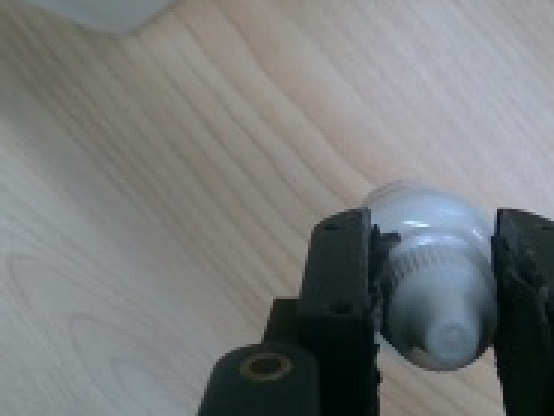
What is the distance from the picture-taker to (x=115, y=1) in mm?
198

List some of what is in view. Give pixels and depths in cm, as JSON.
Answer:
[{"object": "small white bottle", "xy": [435, 276], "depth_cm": 9.2}]

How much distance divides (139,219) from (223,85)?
5.6 centimetres

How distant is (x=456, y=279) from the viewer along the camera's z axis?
0.092 m

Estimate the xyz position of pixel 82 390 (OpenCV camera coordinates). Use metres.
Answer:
(-0.069, 0.066, 0.246)

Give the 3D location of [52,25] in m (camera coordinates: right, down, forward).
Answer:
(-0.074, -0.062, 0.237)

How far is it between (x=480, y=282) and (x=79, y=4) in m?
0.140

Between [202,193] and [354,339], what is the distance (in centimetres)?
16.4

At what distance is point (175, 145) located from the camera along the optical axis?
236 mm

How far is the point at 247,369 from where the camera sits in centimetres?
7.3

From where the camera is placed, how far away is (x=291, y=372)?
0.235 feet

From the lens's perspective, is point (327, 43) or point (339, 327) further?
point (327, 43)

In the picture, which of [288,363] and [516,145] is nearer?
[288,363]

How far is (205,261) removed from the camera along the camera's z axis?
0.780 ft

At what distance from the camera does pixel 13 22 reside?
238 mm

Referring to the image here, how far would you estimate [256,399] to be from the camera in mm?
68

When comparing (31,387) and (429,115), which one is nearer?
(429,115)

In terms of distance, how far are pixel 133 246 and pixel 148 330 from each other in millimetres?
31
